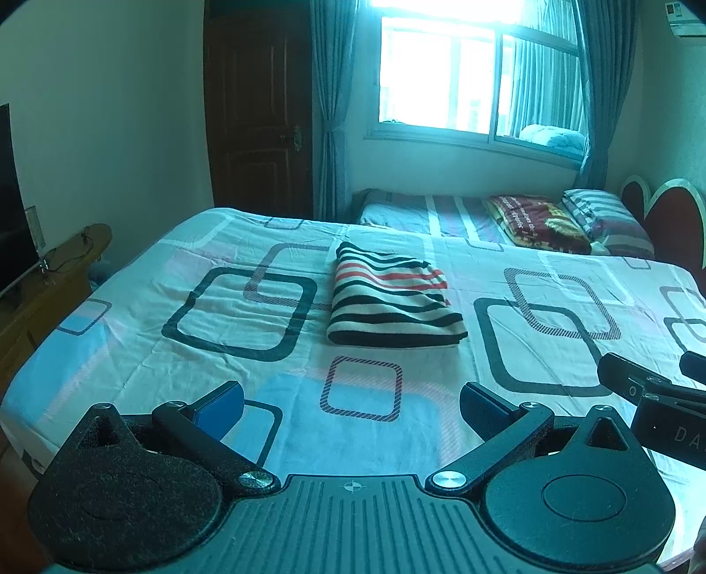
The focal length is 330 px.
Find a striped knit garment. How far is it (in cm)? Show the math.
Location: (388, 301)
Endpoints: (333, 292), (448, 305)
Size in pixels = √((448 - 333)² + (305 - 292)²) = 116 px
Actual size ≈ 19.8 cm
Distance from the camera = focal length × actual size / size in pixels = 330 × 19.8 / 116 = 56.3 cm
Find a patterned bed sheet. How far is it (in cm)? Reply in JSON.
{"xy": [229, 297], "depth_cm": 61.2}
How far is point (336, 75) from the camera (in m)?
1.652
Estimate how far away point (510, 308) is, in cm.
62.3
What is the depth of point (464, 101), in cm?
192.4
